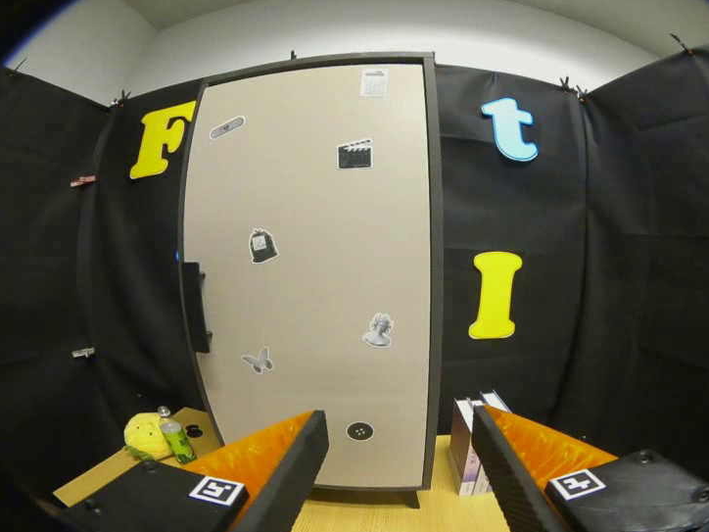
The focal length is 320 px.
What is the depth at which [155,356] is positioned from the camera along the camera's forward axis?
970 millimetres

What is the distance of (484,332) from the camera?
0.916 metres

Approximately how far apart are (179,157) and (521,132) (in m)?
1.144

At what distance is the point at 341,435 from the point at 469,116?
1035 millimetres

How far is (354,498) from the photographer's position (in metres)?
0.474

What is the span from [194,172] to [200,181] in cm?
2.3

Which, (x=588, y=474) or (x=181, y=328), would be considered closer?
(x=588, y=474)

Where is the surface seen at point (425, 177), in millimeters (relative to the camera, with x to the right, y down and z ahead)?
(90, -133, 398)

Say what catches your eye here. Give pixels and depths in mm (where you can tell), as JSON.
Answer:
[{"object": "yellow toy", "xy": [147, 435]}, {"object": "dark handle", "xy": [196, 306], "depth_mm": 441}, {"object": "shoe cabinet", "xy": [317, 273], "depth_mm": 424}]

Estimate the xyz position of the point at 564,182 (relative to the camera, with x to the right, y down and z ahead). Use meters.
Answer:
(0.684, -0.330, 0.868)

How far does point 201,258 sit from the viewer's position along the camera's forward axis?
44.5cm

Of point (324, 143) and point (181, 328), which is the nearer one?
point (324, 143)

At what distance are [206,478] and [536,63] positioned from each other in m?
1.455

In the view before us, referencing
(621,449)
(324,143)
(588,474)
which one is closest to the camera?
(588,474)

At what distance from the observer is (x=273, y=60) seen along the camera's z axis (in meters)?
0.946

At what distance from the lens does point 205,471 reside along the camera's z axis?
8.2 centimetres

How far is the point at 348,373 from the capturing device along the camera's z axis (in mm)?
431

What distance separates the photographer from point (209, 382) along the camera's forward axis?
466 mm
